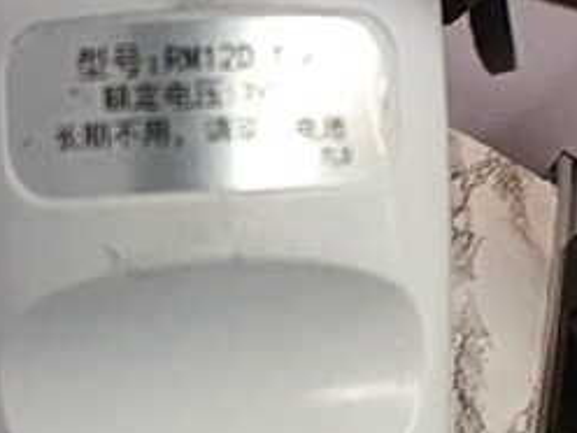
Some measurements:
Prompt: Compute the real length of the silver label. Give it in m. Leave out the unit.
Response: 0.030

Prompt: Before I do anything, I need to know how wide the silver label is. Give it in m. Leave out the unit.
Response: 0.013

